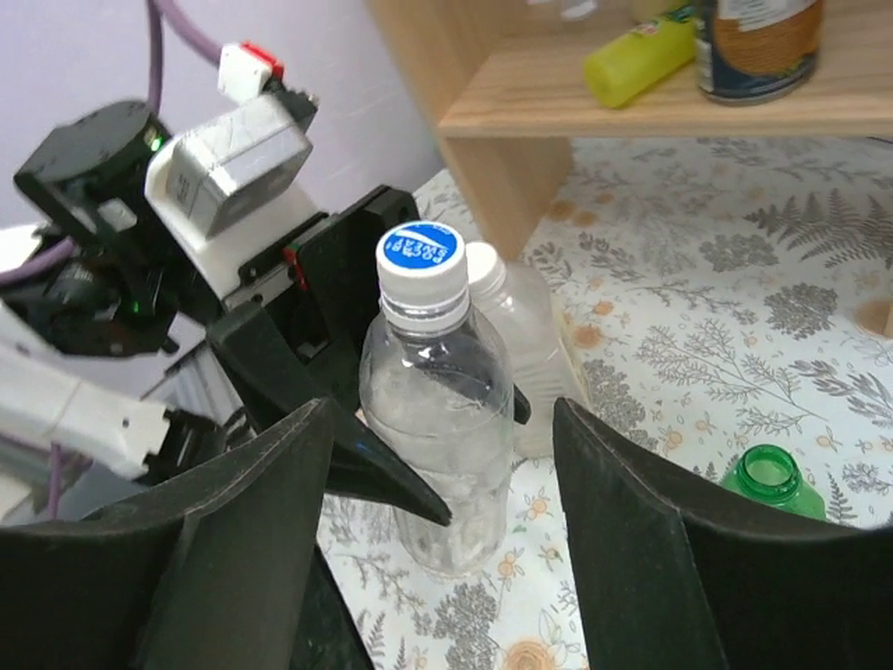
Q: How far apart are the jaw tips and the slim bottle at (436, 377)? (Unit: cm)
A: About 4.9 cm.
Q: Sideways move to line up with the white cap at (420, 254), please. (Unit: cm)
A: 0.7 cm to the left, approximately.
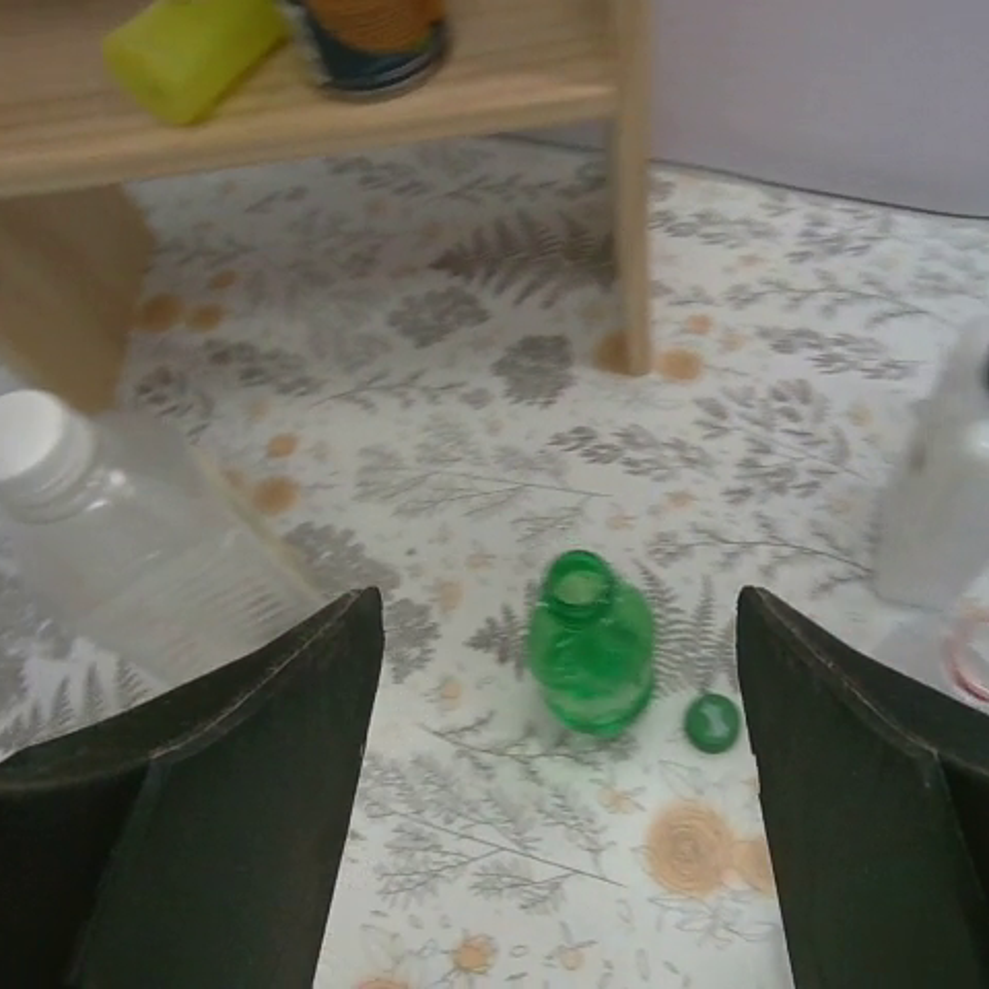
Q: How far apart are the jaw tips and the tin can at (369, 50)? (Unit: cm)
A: About 30.5 cm.
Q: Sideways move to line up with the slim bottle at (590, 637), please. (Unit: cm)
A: 1.1 cm to the right, approximately.
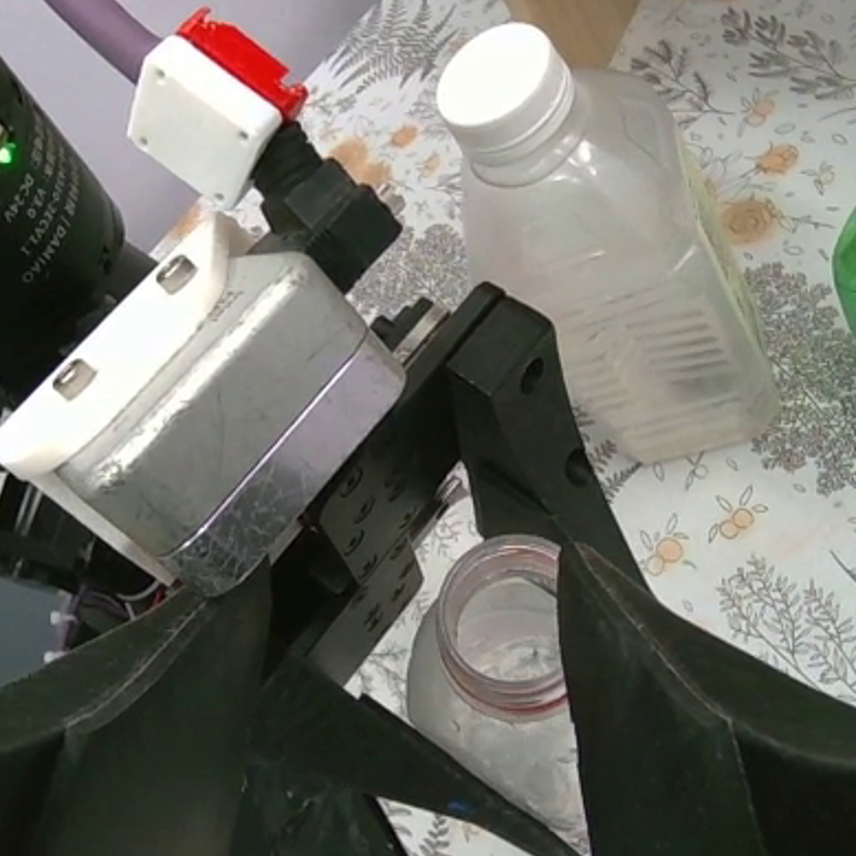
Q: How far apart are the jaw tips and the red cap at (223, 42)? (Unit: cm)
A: About 8.5 cm.
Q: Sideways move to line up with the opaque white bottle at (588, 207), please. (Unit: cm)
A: 5.4 cm to the right, approximately.
